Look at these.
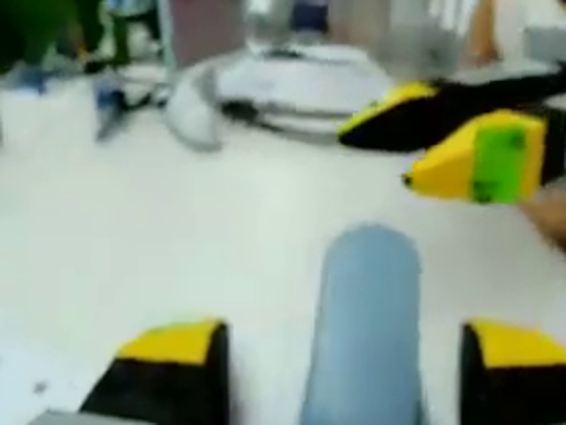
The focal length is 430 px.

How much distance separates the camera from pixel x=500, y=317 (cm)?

14.9 cm

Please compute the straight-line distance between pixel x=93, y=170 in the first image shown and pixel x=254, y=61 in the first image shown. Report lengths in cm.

48.5 cm

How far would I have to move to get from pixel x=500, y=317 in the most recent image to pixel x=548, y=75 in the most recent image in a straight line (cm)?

12.8 cm

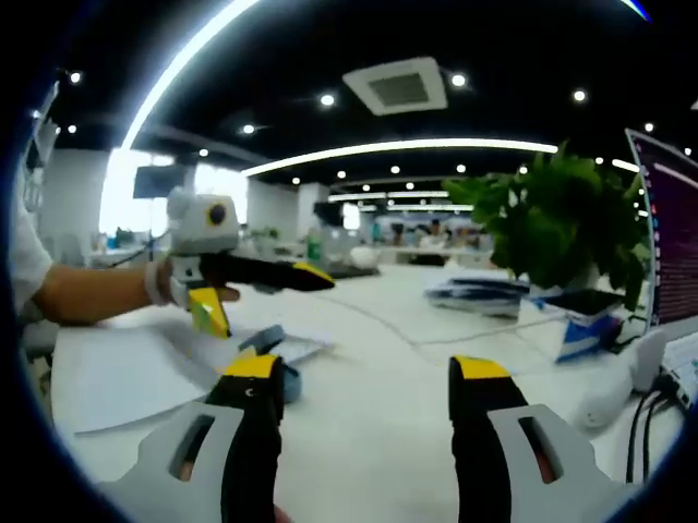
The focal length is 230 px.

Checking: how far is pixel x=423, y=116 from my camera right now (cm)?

306.1 cm

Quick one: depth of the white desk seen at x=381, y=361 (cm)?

21.9 cm

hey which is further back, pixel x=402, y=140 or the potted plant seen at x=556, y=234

Pixel x=402, y=140

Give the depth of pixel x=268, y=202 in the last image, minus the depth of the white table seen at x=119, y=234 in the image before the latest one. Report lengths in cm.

533.8 cm

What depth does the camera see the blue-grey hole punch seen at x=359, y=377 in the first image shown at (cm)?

7.6 cm

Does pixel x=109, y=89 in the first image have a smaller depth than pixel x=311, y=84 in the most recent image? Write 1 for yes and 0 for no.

1

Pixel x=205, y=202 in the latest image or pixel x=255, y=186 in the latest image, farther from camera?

Pixel x=255, y=186 in the latest image

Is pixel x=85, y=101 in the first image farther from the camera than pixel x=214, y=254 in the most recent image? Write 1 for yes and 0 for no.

1

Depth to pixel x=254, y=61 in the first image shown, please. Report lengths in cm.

71.3 cm

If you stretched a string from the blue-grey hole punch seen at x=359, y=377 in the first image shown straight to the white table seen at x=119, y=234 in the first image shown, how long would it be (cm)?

17.1 cm

